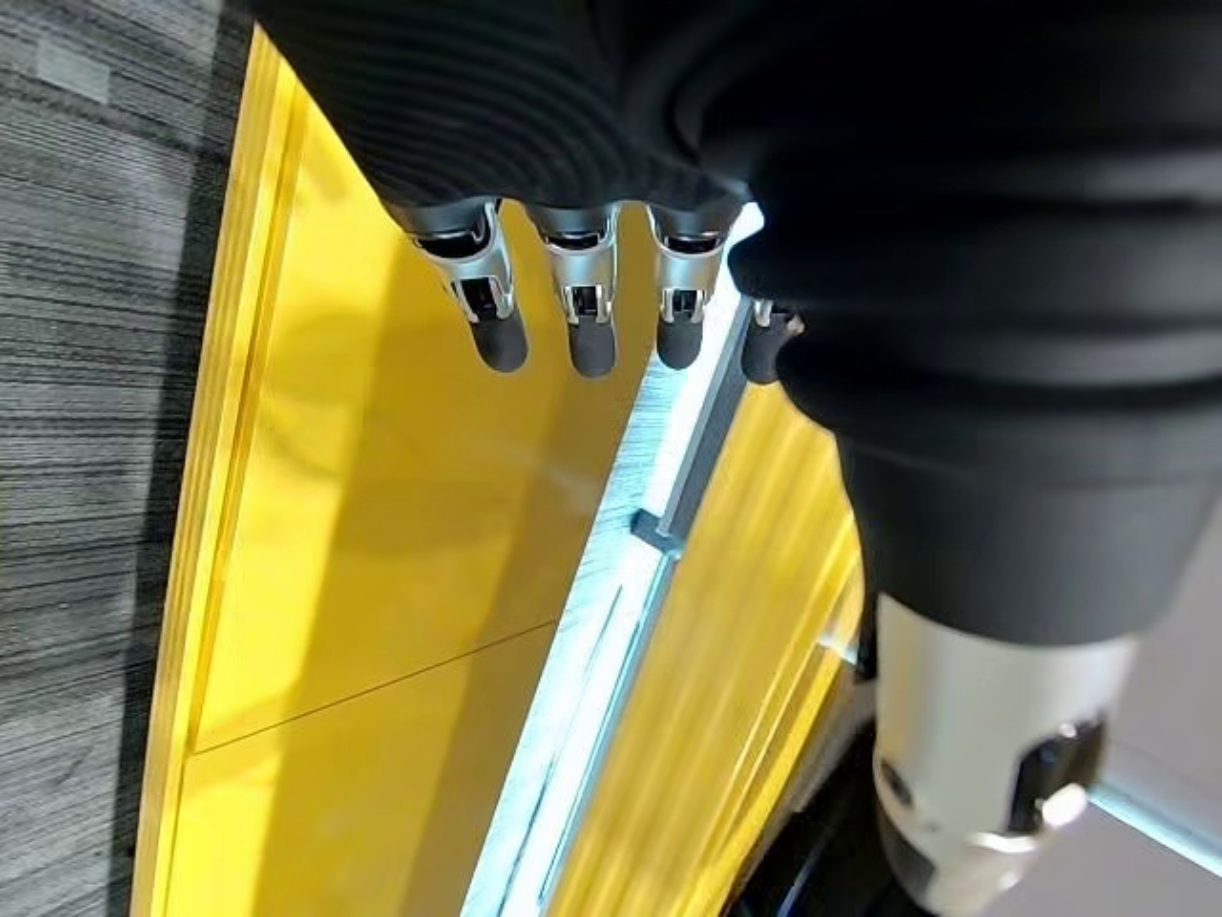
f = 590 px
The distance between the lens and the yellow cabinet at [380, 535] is 18.9 in.
